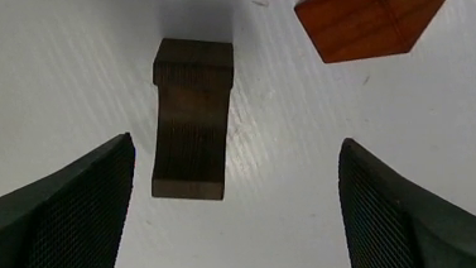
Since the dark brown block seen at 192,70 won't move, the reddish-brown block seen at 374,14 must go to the left in the image to meet it.
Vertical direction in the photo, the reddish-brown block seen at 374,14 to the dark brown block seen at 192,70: down.
